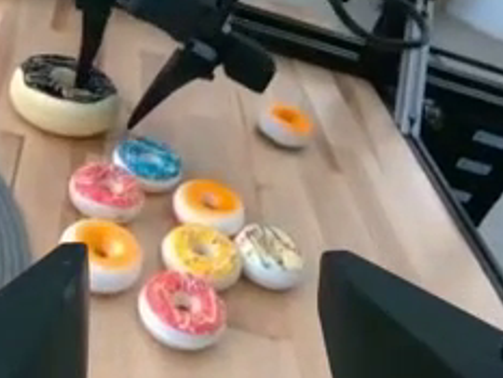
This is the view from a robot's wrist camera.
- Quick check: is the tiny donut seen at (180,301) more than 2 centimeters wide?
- yep
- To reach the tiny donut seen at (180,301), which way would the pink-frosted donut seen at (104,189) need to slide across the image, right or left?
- right
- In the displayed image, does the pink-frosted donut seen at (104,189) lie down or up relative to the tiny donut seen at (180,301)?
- up
